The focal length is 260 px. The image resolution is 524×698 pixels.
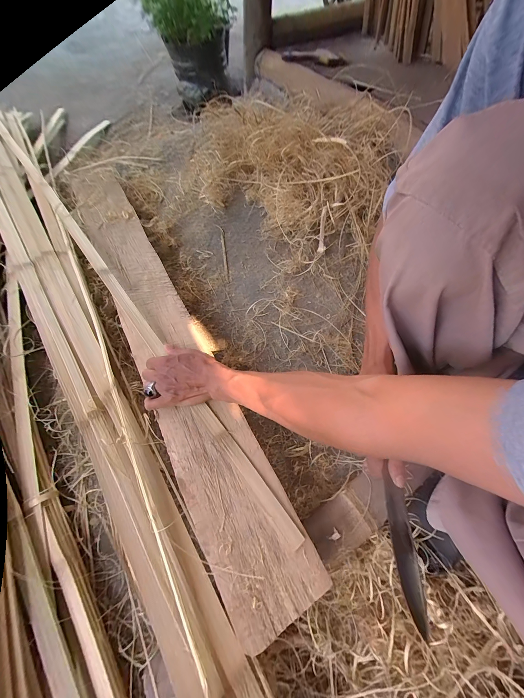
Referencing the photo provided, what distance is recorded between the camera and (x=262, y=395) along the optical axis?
0.988 ft

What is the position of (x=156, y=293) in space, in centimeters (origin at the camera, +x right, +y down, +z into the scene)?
(-22.0, -11.6, 55.0)

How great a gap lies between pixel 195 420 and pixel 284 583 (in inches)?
9.35

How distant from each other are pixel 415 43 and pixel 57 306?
133.0 centimetres

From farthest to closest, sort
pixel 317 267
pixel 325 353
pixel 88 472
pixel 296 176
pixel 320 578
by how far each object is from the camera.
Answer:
pixel 296 176, pixel 317 267, pixel 325 353, pixel 88 472, pixel 320 578

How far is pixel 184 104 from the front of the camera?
1.082m

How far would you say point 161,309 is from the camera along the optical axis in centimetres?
52.7

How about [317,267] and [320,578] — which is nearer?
[320,578]

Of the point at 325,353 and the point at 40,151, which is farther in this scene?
the point at 40,151

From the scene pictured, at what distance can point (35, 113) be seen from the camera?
101.7 cm

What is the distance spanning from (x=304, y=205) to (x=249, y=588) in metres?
0.807

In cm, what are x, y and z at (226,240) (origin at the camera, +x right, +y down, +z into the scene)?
(-10.2, -31.0, 74.8)

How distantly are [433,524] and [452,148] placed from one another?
16.04 inches

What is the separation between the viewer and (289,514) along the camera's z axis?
1.157 ft

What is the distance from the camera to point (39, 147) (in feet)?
2.759

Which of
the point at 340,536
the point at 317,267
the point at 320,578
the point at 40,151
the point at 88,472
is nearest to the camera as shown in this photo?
the point at 320,578

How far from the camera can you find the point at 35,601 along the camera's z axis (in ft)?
1.125

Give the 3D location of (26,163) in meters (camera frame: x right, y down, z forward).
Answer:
(-0.694, -0.548, 0.773)

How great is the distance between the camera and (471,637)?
0.348 m

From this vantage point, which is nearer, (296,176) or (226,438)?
(226,438)

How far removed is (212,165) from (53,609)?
100.7cm

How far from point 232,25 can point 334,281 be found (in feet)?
4.050

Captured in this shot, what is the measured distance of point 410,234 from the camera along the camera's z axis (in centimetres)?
16.4
